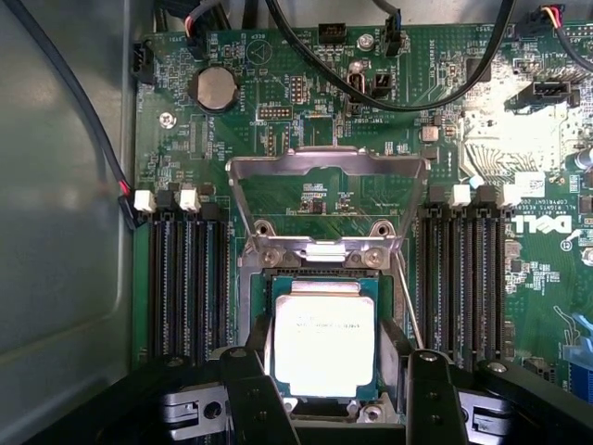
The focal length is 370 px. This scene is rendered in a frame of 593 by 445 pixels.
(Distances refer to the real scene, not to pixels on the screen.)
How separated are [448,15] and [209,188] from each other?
0.147 m

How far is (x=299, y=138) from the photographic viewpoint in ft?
0.564

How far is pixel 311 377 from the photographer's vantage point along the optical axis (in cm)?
15.3

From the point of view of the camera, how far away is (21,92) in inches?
4.43

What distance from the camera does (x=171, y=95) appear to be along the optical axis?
0.578ft

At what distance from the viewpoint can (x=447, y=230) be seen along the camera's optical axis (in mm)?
162

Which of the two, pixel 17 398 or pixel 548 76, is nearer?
pixel 17 398

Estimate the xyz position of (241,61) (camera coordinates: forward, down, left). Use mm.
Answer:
(174, -79, 26)

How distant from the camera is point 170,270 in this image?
171 millimetres

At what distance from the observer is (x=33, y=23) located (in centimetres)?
11.3

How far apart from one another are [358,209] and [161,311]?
4.09 inches

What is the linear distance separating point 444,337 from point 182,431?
0.388ft

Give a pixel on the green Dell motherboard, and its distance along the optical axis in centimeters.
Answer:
(278,92), 17.3 centimeters

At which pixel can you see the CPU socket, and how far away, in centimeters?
(320,274), 16.5 centimeters

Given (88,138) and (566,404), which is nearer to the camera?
(566,404)

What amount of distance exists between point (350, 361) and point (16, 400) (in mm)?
117

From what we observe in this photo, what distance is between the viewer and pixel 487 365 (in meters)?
0.098

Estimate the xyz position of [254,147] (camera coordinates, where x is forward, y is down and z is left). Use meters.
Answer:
(0.173, -0.037, 0.020)

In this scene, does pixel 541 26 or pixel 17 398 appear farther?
pixel 541 26

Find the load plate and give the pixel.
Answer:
[325, 162]
